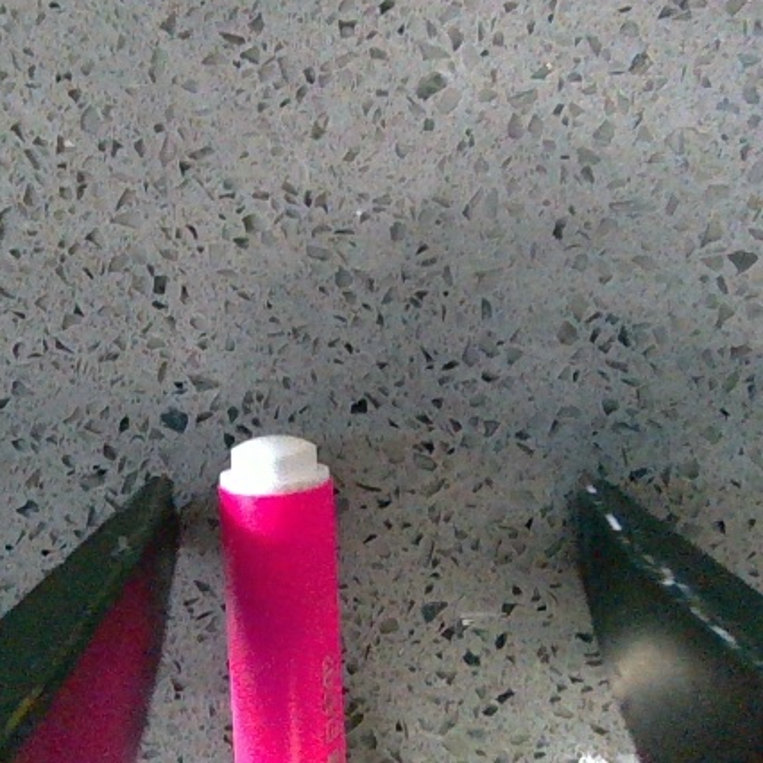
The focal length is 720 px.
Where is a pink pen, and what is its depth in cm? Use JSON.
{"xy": [278, 511], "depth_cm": 8.9}
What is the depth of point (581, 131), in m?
0.10
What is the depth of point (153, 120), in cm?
10.1
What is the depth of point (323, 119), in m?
0.10
